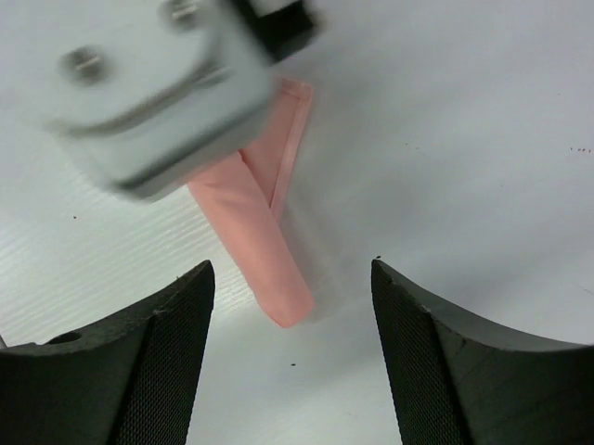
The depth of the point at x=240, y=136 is 85 millimeters.
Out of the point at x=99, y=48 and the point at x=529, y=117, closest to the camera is the point at x=99, y=48.
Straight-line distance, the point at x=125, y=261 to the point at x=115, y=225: 26 millimeters.
